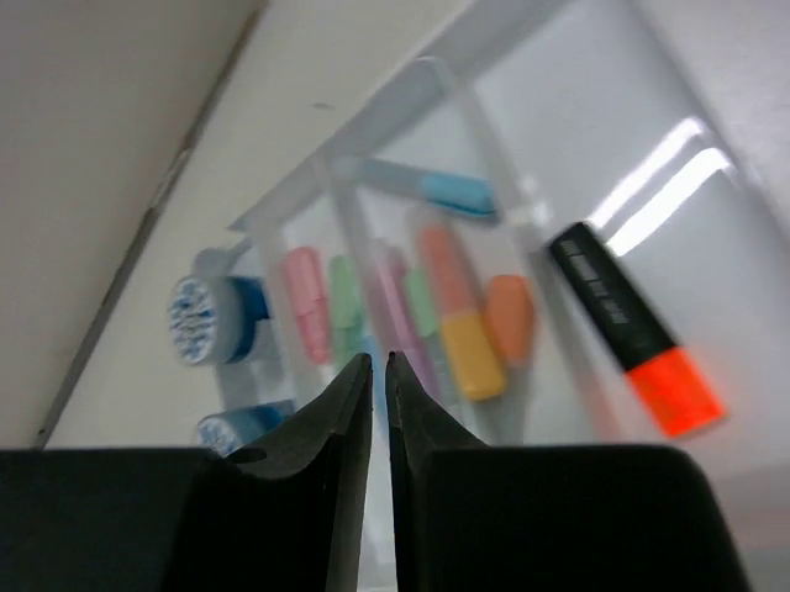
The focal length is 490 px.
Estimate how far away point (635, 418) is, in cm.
22.4
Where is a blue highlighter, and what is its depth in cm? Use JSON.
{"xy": [467, 196], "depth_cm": 26.6}
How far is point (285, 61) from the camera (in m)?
0.398
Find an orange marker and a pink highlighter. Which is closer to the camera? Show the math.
Orange marker: pixel (664, 379), depth ≈ 20.6 cm
Pink highlighter: pixel (305, 290), depth ≈ 34.6 cm
Compare the depths: 20.6 < 34.6
Closer: orange marker
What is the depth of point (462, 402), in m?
0.261
